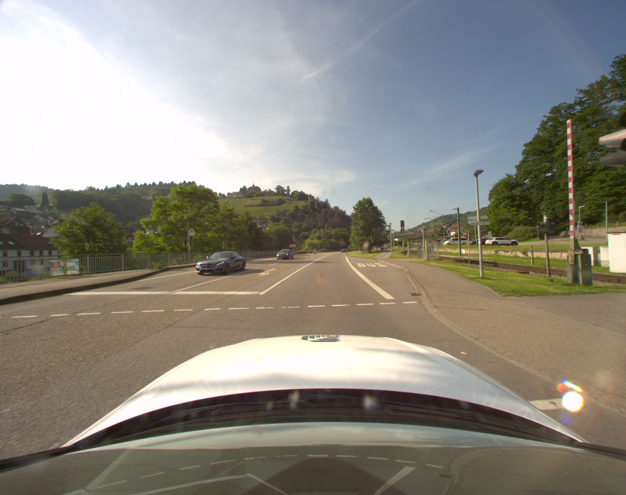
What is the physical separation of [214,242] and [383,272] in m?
27.3

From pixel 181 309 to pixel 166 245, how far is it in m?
25.0

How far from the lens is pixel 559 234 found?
216 feet

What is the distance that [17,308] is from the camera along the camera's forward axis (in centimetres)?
657

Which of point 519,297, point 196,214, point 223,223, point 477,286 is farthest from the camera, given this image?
point 223,223

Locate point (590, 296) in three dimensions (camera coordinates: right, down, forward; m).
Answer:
(8.34, 1.52, 7.16)

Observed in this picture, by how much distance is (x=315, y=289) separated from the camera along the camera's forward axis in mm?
8788

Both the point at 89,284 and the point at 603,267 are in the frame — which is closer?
the point at 89,284

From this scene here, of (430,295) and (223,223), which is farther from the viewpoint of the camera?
(223,223)

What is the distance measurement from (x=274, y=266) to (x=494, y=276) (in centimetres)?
1547

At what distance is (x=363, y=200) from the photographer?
2549 inches

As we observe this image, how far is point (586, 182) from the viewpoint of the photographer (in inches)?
1926

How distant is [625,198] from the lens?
3776 cm

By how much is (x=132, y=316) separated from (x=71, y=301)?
3838mm

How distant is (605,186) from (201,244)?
64699 mm

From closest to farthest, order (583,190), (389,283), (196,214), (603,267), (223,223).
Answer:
(389,283), (603,267), (196,214), (223,223), (583,190)

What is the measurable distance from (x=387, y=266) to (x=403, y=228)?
26.7 m

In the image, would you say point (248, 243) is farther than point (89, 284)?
Yes

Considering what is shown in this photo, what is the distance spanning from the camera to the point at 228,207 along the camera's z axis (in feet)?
149

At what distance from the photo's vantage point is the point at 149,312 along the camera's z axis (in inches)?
229

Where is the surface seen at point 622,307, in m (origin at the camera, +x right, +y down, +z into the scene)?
(7.51, 1.50, 5.78)

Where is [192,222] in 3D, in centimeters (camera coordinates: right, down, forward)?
(-1510, -277, 2827)

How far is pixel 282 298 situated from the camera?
734 centimetres
